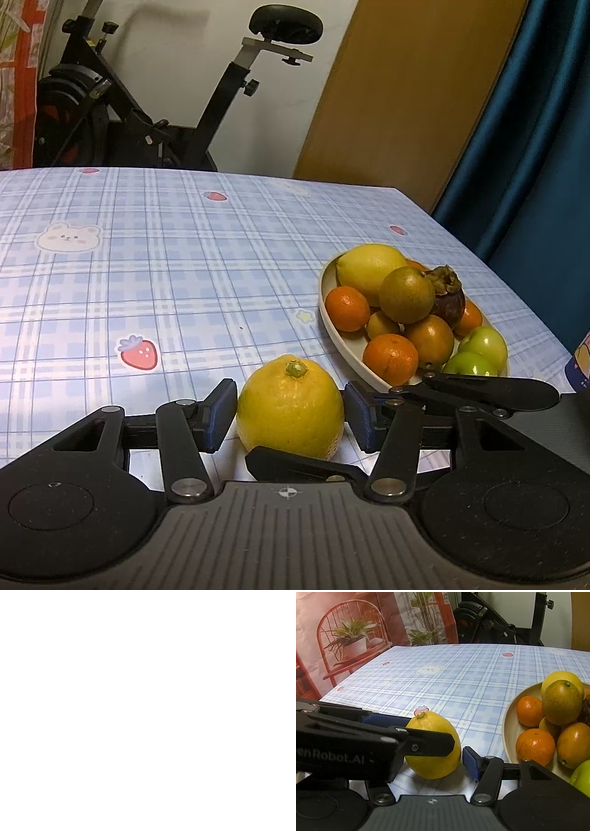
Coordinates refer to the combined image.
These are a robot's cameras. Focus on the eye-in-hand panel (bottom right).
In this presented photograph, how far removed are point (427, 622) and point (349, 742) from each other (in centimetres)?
112.5

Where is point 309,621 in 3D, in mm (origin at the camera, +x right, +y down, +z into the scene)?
(-689, -474, 572)

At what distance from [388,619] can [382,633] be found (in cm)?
9.3

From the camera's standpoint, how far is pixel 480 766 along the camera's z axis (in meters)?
0.098

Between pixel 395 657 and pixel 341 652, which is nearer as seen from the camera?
pixel 395 657

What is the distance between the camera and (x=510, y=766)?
92mm

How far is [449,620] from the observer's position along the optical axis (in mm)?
1085

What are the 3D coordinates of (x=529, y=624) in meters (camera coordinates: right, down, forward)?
(0.666, -0.648, 1.028)

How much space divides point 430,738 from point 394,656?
47.7 cm

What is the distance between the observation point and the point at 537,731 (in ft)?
0.450

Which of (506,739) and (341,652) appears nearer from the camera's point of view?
(506,739)

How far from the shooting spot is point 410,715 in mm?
256

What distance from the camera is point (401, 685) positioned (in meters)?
0.342

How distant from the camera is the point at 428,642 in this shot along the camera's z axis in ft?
3.520

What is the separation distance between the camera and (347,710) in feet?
0.446

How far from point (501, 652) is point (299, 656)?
948 millimetres

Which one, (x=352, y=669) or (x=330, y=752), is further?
(x=352, y=669)

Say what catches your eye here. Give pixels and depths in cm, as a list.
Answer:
- printed backdrop (344, 616): 68.6 cm
- plate (510, 731): 17.2 cm
